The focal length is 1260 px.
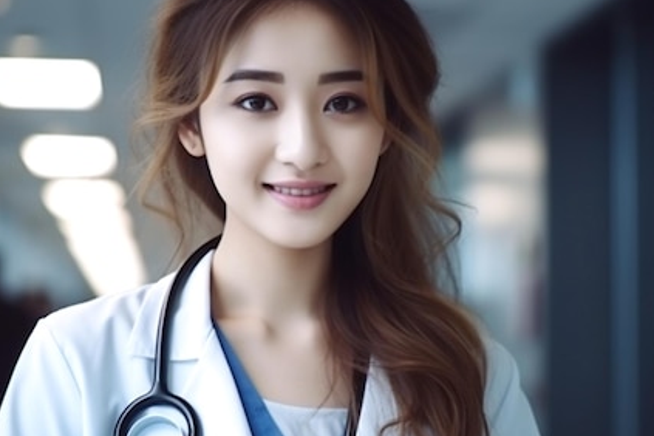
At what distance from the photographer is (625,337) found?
6.65 metres

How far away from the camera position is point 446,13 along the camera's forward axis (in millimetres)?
6671

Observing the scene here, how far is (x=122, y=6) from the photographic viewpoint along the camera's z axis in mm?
6385

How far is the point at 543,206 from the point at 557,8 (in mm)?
1298

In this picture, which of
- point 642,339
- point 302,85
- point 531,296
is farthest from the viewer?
point 531,296

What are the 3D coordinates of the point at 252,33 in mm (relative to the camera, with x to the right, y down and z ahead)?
(-82, -203, 1390)

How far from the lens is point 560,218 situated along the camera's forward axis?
712 cm

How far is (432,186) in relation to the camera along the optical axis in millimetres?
1660

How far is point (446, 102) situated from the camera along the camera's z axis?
964cm

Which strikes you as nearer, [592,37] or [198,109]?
[198,109]

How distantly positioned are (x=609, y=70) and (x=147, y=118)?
19.4ft

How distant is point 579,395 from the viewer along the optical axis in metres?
6.96

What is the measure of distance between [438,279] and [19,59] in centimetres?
633

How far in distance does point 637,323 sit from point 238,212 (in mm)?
5238

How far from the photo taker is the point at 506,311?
8.84 m

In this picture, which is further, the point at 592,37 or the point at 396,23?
the point at 592,37

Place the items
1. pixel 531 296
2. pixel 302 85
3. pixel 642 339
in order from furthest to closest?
pixel 531 296, pixel 642 339, pixel 302 85

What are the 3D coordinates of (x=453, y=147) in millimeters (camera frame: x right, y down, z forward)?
(1029, -571, 10247)

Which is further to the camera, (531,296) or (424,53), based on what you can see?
(531,296)

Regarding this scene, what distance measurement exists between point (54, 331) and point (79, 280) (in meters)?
30.1

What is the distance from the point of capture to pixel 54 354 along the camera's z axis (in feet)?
4.53

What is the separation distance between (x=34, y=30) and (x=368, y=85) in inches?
227

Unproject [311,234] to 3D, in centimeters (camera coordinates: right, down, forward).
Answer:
(-2, 2, 141)
